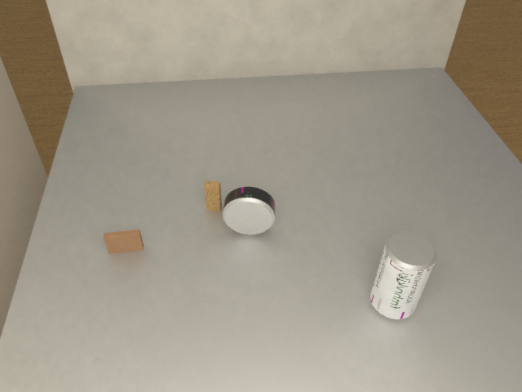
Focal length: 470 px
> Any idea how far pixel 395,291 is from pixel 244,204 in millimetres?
259
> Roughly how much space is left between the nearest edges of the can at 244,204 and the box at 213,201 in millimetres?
23
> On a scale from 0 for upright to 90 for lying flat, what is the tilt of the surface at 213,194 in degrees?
0
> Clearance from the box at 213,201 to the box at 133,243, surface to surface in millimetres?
126
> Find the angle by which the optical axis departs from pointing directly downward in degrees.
47
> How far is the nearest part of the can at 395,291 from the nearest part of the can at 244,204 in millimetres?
182
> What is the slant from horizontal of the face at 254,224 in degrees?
90
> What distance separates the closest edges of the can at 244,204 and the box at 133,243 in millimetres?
132
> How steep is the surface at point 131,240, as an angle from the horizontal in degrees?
90
